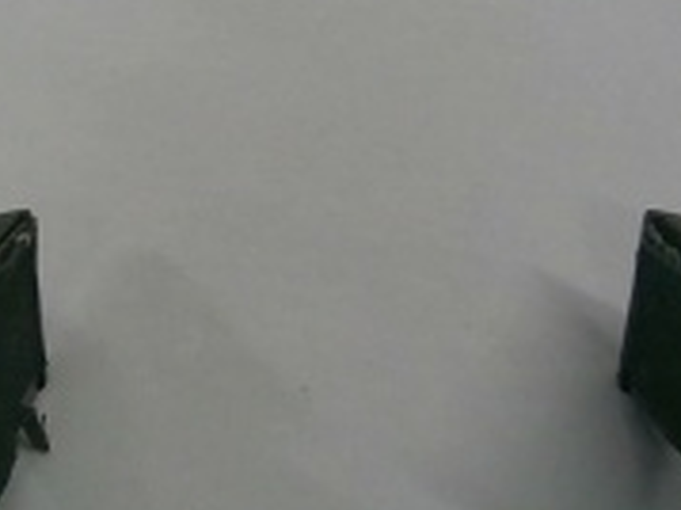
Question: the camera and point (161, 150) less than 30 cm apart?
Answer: Yes

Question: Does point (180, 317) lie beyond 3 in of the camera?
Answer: Yes

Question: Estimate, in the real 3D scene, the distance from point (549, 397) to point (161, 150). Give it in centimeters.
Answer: 6.2 cm

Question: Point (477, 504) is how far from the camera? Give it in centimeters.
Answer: 9.9 cm

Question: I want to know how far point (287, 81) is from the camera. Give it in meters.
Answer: 0.124 m

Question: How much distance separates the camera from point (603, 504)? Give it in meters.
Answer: 0.100 m

